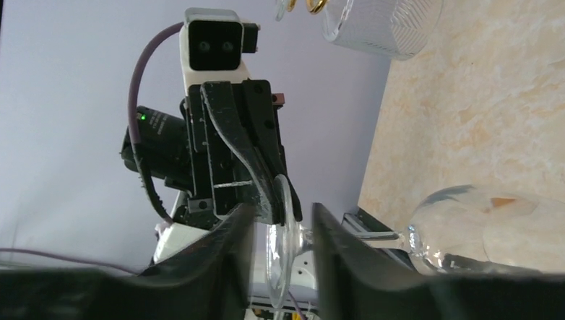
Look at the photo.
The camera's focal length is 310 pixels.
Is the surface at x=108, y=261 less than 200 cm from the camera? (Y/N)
Y.
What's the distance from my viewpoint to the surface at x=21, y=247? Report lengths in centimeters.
79.3
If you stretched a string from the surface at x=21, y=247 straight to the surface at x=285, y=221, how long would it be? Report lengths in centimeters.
93.2
